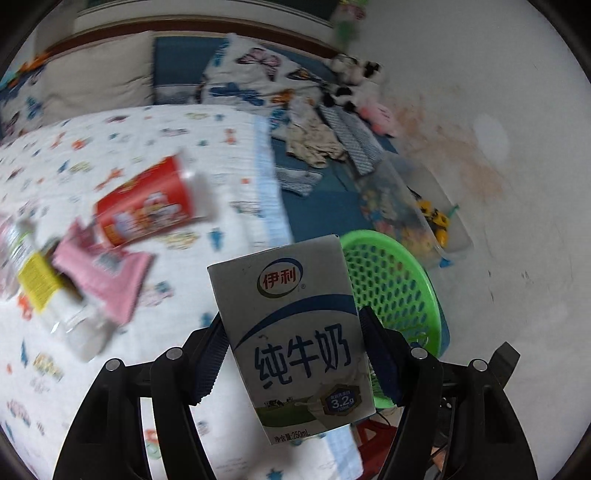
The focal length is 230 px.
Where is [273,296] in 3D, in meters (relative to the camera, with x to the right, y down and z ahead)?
(-0.009, 0.020, 0.098)

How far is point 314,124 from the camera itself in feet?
3.079

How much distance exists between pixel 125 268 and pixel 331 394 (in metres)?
0.211

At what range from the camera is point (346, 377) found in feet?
0.312

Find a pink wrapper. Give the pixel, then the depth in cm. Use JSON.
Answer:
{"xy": [107, 273], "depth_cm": 16.4}

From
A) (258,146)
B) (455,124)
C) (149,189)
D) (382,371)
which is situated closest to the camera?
(382,371)

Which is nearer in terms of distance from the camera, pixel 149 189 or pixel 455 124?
pixel 149 189

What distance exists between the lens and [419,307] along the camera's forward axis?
14.82 inches

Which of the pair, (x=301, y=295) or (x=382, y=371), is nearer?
(x=382, y=371)

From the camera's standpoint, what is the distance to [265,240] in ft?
0.934

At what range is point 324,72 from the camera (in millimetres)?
957

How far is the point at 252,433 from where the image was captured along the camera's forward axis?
0.170m

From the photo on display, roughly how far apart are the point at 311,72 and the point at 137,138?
3.418 ft

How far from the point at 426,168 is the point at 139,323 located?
108.0cm

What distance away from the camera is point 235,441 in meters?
0.159

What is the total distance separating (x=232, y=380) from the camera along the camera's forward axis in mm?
193

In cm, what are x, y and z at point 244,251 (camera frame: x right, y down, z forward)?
(-6.0, 0.0, 26.7)

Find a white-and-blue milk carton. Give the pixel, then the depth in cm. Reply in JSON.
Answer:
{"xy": [296, 332], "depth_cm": 9.6}

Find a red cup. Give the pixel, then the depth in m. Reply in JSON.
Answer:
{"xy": [148, 203], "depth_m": 0.182}

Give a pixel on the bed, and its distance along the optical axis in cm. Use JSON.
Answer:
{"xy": [185, 140], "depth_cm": 32.0}

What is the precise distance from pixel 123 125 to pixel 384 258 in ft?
1.819

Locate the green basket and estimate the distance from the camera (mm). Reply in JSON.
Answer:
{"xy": [399, 281], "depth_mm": 407}

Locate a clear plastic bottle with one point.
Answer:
(48, 292)
